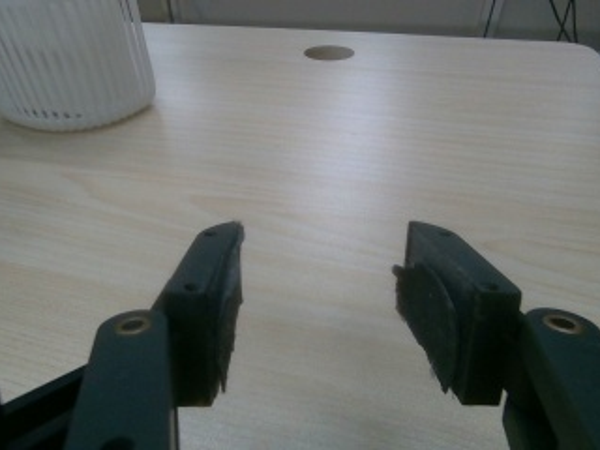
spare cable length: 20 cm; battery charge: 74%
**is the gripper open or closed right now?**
it's open

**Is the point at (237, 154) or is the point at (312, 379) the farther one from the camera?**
the point at (237, 154)

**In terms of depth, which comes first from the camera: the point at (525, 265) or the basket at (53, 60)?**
the point at (525, 265)

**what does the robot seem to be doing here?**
it's holding its empty gripper over a table, but no clear task can be made out.

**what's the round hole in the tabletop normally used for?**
passing cables through

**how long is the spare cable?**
20 cm

